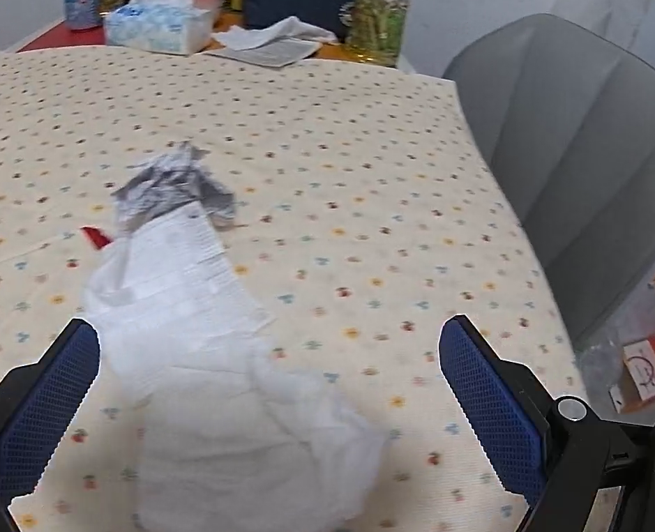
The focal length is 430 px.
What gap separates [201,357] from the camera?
22.2 centimetres

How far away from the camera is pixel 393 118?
1.535 ft

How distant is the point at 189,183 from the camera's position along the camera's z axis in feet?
0.795

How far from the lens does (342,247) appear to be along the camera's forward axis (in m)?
0.303

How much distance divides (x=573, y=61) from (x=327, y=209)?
0.552 metres

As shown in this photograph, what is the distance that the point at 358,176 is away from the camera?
14.54 inches

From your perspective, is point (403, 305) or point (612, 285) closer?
point (403, 305)

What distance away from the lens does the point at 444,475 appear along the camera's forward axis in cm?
19.9

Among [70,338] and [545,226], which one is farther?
[545,226]

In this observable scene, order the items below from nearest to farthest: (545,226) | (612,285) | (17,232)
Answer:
1. (17,232)
2. (612,285)
3. (545,226)

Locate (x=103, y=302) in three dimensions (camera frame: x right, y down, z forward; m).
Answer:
(-0.121, 0.023, 0.212)

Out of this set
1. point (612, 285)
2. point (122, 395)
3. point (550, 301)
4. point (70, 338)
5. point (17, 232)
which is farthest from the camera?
point (612, 285)

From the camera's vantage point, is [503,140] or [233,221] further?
[503,140]

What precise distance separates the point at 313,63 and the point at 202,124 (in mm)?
225

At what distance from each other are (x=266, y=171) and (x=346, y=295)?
13.8 centimetres

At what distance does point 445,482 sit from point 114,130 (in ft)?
1.276

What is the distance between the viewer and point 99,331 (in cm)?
20.7

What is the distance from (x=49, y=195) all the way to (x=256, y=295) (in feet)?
0.606

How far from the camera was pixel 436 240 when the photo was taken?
0.328 meters

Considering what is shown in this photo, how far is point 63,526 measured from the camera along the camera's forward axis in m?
0.141

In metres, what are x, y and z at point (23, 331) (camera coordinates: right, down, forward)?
(-0.172, 0.045, 0.201)

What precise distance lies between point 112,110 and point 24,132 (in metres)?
0.097

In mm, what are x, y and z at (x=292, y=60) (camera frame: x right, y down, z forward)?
(-43, -284, 546)
